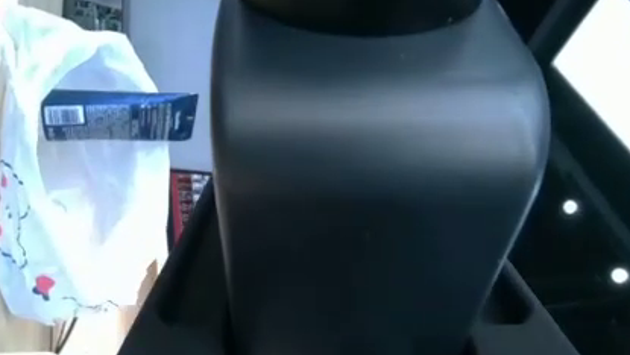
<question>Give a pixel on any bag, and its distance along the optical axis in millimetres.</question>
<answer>(66, 226), 441 millimeters</answer>
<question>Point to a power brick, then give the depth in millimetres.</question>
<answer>This image doesn't seem to have a power brick in it.</answer>
